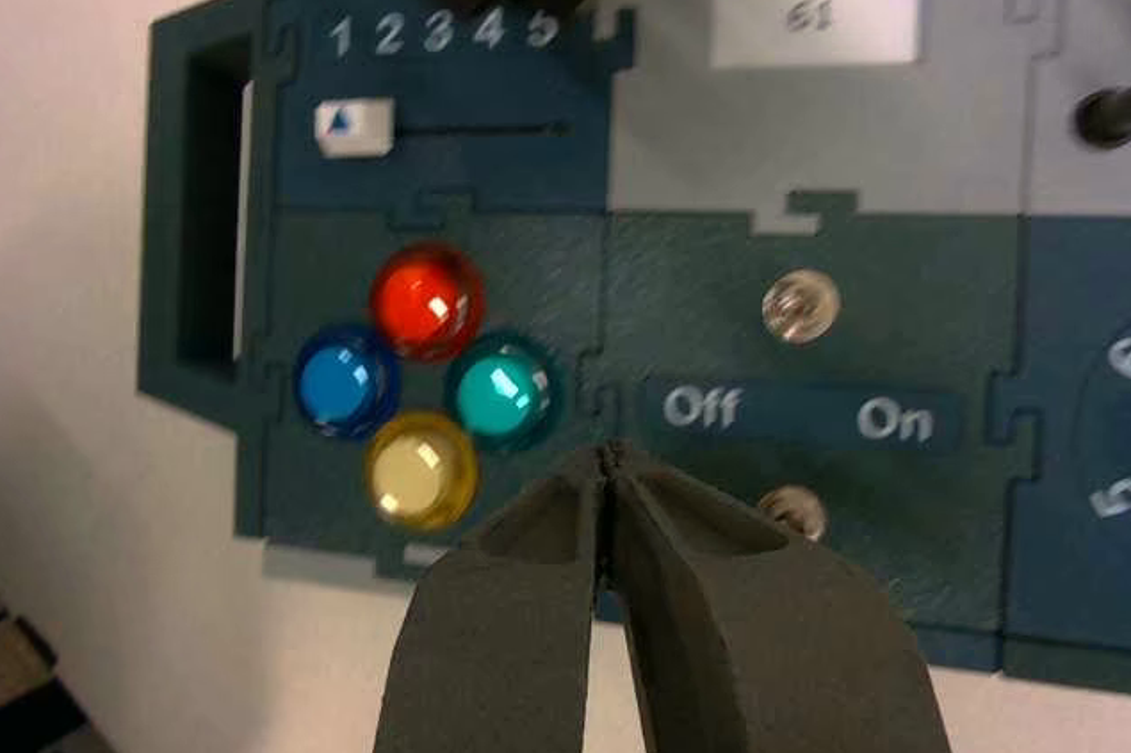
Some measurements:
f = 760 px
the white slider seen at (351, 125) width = 2.1 cm.
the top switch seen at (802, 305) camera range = 18.9 cm.
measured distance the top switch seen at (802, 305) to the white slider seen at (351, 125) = 12.7 cm.
